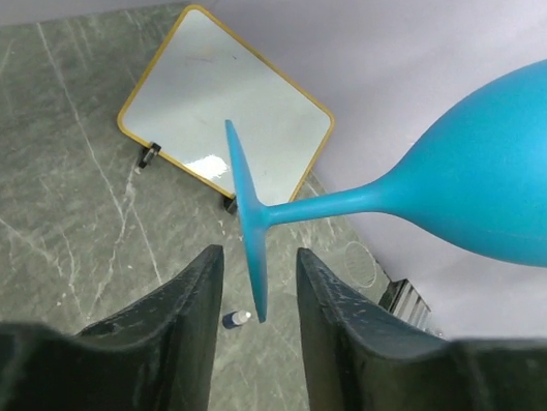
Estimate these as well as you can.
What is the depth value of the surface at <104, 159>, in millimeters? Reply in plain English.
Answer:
That's 541 mm.
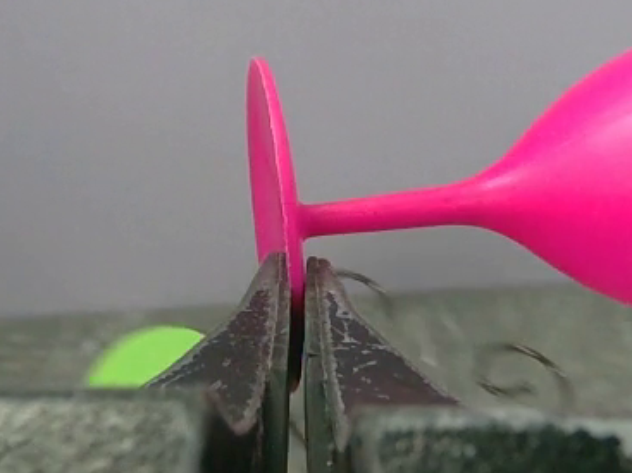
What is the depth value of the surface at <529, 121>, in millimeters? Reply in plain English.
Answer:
That's 639 mm.
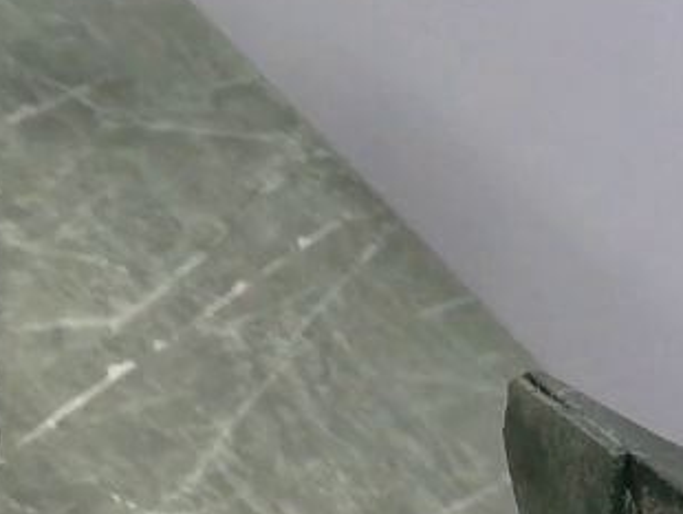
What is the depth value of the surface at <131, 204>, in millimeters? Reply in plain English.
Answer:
That's 684 mm.
